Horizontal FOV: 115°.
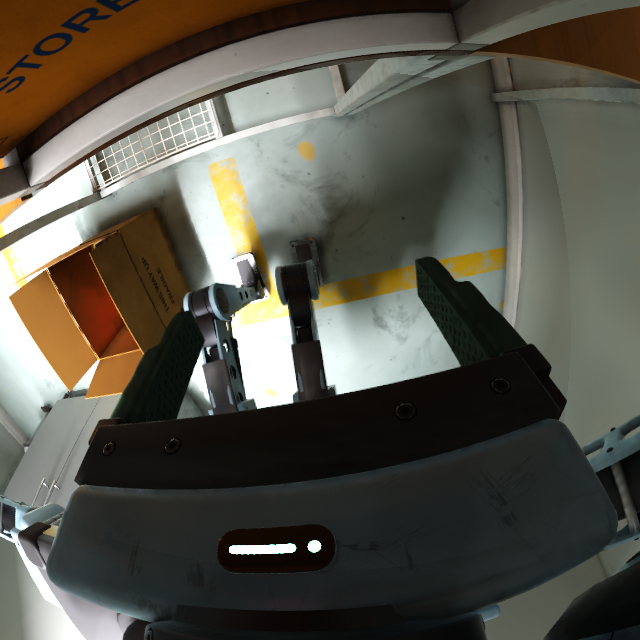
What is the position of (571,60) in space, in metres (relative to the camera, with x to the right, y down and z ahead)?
(0.220, -0.227, 0.149)

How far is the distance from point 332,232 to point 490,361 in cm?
109.4

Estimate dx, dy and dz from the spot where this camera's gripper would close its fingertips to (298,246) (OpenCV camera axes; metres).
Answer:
(-0.068, -0.250, 0.953)

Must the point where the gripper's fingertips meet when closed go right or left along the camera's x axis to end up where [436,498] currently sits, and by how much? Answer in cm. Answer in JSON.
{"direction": "right", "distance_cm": 2.6}

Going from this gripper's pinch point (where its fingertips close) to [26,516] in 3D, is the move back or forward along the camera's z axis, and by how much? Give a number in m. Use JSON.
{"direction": "forward", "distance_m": 0.126}

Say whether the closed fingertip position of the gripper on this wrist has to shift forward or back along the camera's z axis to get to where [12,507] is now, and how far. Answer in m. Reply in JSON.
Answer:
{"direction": "forward", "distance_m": 0.159}

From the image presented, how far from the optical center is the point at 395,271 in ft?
3.94

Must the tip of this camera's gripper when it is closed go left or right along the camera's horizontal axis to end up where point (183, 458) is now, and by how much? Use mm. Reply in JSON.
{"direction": "left", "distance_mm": 21}

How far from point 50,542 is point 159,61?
0.41m

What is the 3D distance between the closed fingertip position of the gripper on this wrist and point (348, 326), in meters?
1.18

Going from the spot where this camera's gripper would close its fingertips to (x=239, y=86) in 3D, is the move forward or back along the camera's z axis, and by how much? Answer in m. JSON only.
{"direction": "forward", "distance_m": 0.030}

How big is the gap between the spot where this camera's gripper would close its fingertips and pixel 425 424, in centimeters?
10.5

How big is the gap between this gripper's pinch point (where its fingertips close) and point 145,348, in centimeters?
81.0

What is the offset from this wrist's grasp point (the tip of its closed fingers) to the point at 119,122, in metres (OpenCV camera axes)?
(-0.129, -0.126, 0.007)

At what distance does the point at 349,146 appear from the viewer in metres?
0.95

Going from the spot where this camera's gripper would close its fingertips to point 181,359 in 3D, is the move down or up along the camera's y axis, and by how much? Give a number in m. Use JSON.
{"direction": "down", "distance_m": 0.026}

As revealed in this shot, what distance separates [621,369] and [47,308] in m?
1.79

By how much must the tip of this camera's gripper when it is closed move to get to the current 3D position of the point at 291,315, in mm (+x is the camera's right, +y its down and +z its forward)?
(-55, -1, 549)

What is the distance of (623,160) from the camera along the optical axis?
43.9 cm

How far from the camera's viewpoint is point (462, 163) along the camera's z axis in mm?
975
